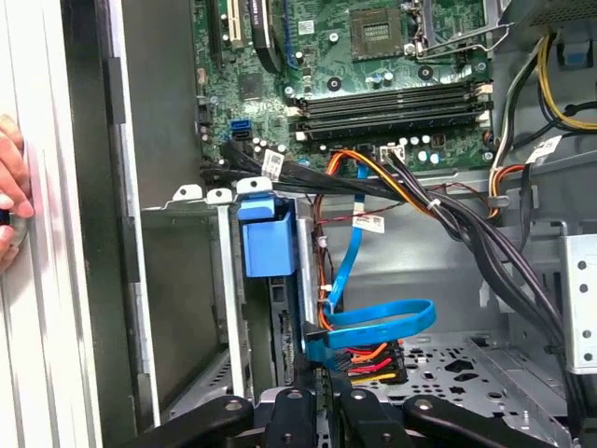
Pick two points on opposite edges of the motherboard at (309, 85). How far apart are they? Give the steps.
Actual size ≈ 24.0 cm
Edge pixels: (198, 85), (490, 85)
Apparent size = 490 - 198 = 292 px
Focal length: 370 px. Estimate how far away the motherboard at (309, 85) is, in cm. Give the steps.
Distance from the camera = focal length × actual size / apparent size = 370 × 24.0 / 292 = 30.4 cm
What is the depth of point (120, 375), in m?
0.173
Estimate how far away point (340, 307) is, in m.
0.325
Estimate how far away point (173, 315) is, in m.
0.243
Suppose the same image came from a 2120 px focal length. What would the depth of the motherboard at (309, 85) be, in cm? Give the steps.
Distance from the camera = focal length × actual size / apparent size = 2120 × 24.0 / 292 = 174.2 cm
